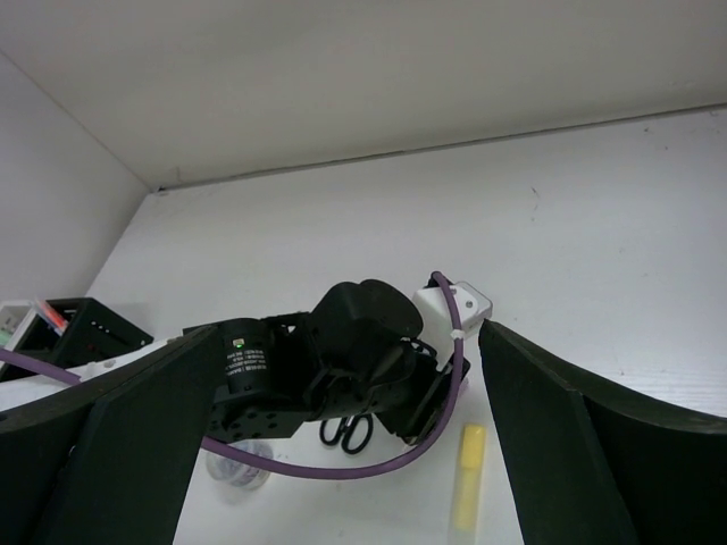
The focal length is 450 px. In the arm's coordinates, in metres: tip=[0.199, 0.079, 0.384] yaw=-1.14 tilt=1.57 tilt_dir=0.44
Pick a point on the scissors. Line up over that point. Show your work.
Scissors: at (342, 437)
Spot straight below the gripper: (501, 530)
Offset right in the image ≈ -0.161 m
Offset up in the image ≈ 0.106 m
Image right, in the arm's axes = (cos(yaw), sin(yaw)) = (cos(-1.14), sin(-1.14)) = (0.418, -0.909)
Image up, in the arm's axes = (-sin(yaw), cos(yaw)) = (0.909, 0.418)
Move = offset right · image right + offset up · image up = -0.161 · (0.418, -0.909) + 0.106 · (0.909, 0.418) = (0.029, 0.191) m
New position = tip + move = (0.199, 0.079) + (0.029, 0.191) = (0.228, 0.270) m
Length of the move = √(0.029² + 0.191²) = 0.193 m
Already lined up (within 0.02 m)? 0.193 ≥ 0.02, so no
